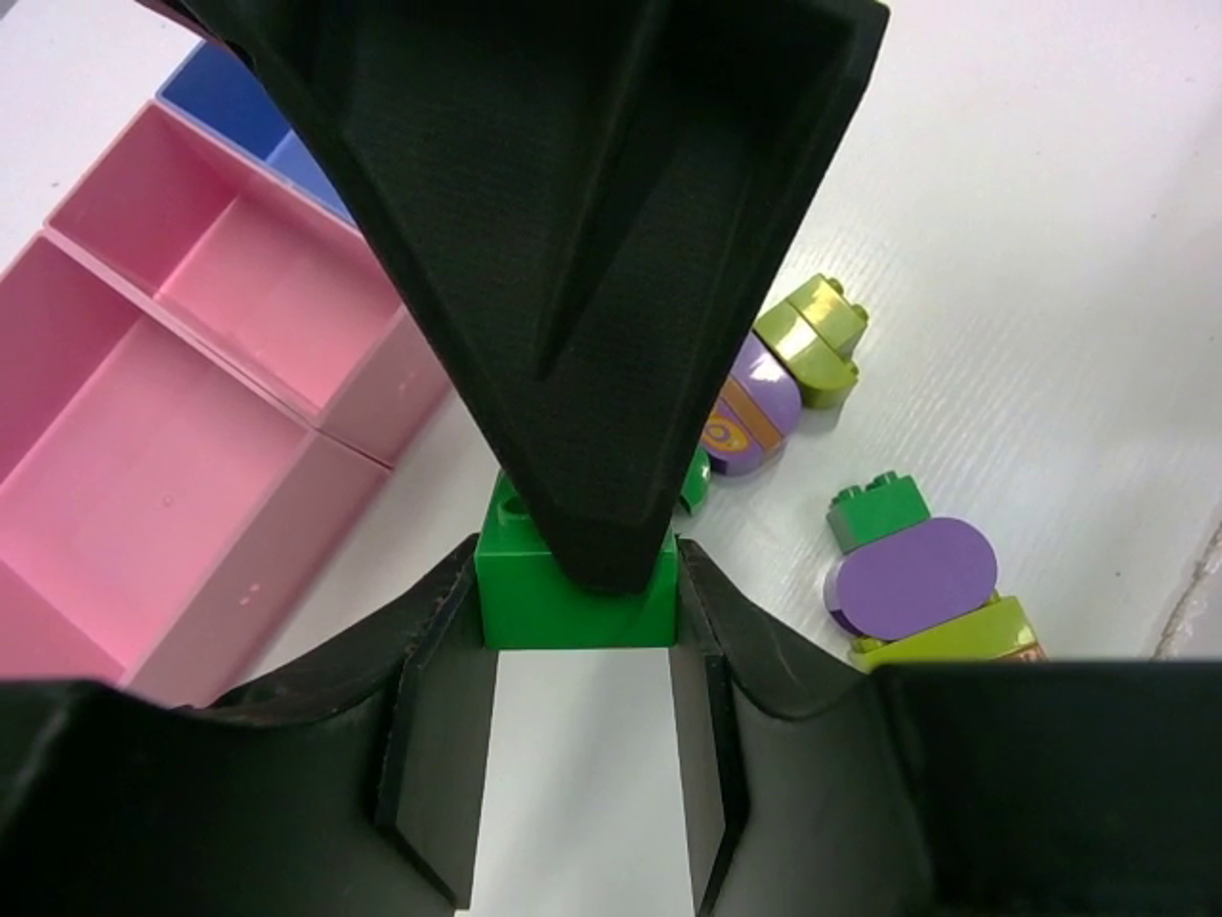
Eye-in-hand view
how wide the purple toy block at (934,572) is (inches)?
approximately 1.4 inches

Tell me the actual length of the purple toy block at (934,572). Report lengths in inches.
approximately 2.5 inches

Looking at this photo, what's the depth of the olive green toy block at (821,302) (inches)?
approximately 12.5 inches

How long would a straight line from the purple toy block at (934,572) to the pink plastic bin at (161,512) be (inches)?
approximately 13.8 inches

